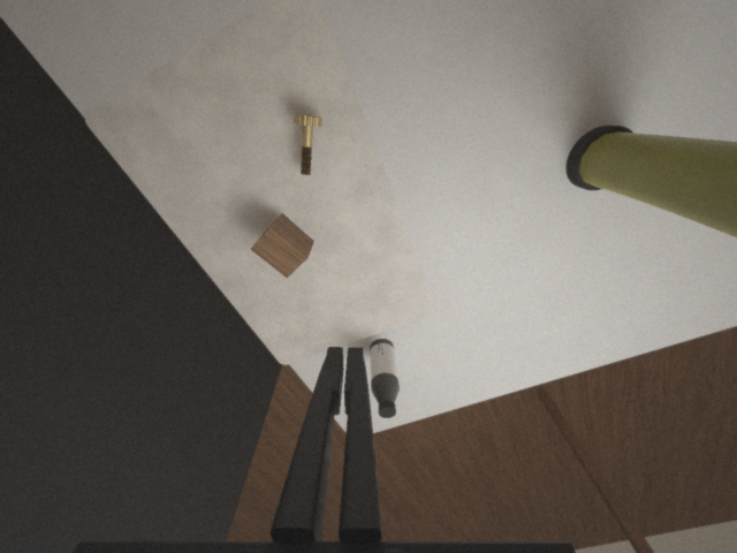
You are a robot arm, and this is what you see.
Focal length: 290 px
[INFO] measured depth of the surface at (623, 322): 60.0cm
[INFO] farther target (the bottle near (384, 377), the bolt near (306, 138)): The bottle
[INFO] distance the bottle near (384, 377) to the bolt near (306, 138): 40.7cm
